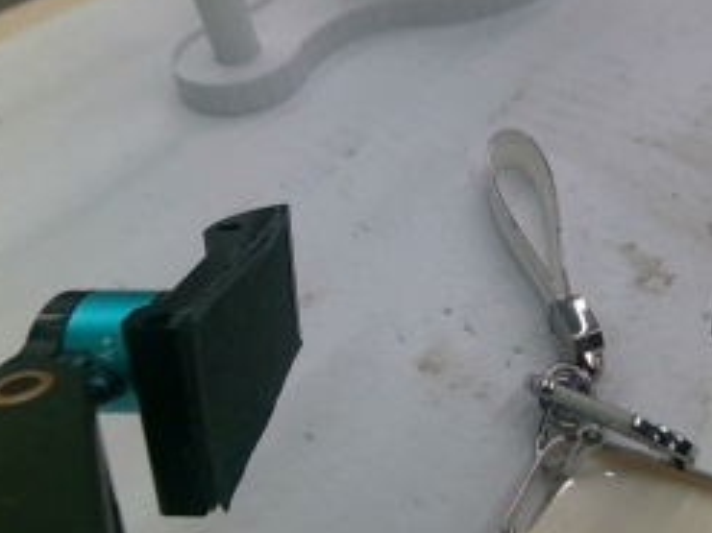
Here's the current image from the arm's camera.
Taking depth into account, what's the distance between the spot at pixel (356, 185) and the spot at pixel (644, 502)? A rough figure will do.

15cm

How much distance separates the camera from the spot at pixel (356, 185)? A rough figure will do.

24cm

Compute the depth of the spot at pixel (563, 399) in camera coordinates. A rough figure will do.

15cm

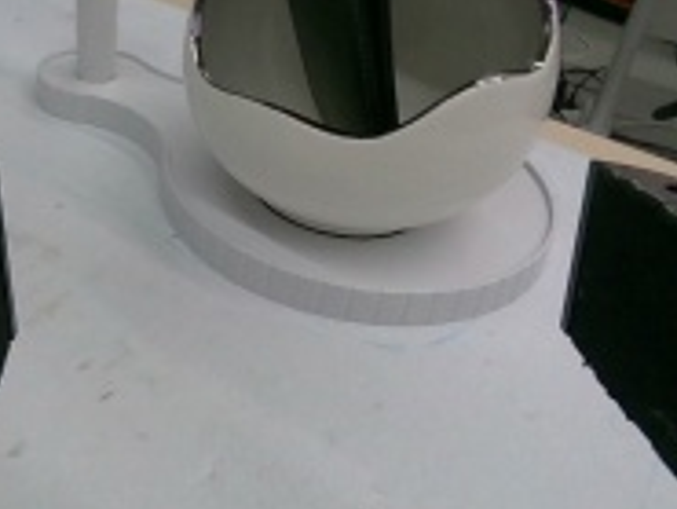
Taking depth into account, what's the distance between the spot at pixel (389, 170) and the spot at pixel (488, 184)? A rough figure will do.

4cm

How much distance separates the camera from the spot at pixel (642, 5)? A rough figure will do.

168cm

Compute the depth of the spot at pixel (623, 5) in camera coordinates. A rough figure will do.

268cm

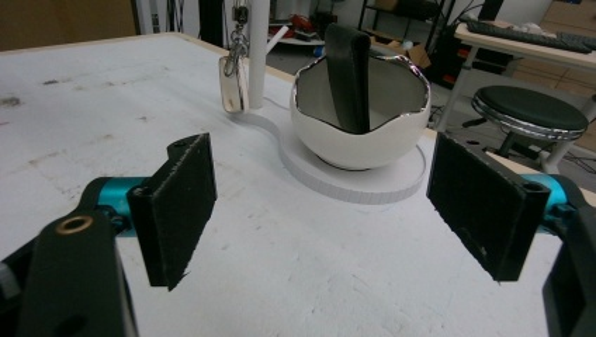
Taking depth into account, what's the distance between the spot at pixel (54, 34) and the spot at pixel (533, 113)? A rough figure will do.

211cm

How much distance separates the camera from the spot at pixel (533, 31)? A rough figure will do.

129cm

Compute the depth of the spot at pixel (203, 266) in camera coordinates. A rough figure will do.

22cm

